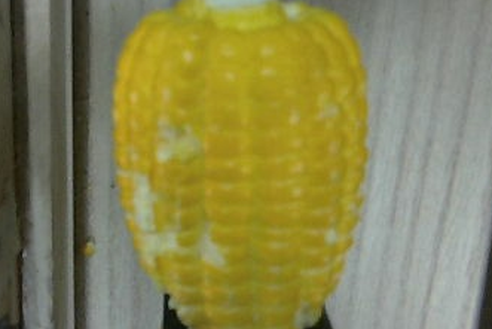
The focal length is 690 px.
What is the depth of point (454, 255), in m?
0.232
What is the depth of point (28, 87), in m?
0.170
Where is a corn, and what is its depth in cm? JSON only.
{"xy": [238, 113], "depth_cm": 11.7}
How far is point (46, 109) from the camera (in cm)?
17.3
